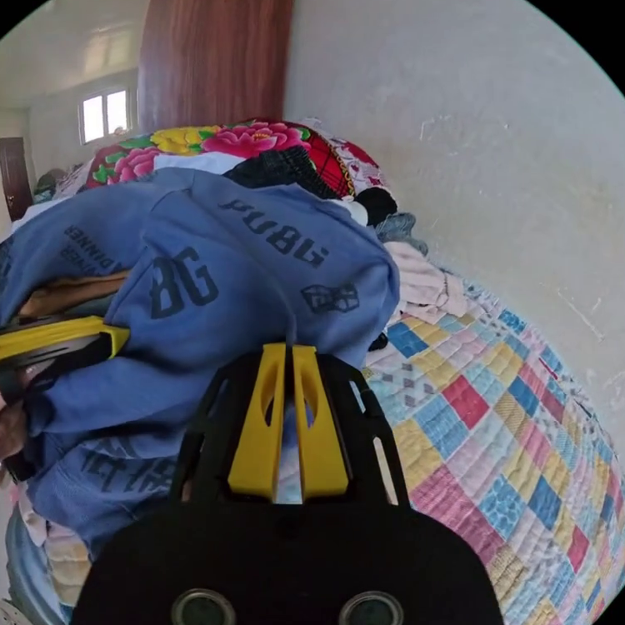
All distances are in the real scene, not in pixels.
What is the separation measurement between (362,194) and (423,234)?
212 mm

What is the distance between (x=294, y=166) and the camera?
44.6cm

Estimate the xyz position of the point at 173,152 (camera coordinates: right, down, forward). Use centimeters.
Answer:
(-30.7, -38.8, 42.2)

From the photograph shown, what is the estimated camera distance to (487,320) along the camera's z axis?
441mm

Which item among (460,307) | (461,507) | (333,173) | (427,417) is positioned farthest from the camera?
(333,173)

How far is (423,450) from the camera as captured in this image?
212 millimetres

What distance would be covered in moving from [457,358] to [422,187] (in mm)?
471

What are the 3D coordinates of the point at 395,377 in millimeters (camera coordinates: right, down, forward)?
(110, 83, 289)

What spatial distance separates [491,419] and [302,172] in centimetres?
54.9

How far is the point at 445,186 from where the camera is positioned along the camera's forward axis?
19.88 inches

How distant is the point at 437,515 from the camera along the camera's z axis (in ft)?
0.506

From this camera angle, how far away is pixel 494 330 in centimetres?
41.5

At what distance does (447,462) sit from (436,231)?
557mm

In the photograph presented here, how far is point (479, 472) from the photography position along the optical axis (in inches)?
7.47

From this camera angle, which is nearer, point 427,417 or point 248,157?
point 427,417

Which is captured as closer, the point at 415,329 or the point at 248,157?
the point at 415,329

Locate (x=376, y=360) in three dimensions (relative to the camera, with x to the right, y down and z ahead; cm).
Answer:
(8.8, 6.4, 31.1)

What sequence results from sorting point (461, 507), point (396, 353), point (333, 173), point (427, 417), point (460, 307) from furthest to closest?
point (333, 173)
point (460, 307)
point (396, 353)
point (427, 417)
point (461, 507)

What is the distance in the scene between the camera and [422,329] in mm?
381

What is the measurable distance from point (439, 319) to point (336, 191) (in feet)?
1.153

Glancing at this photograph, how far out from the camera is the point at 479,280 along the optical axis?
504mm

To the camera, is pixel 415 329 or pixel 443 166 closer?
pixel 415 329

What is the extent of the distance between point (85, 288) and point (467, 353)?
0.544 metres
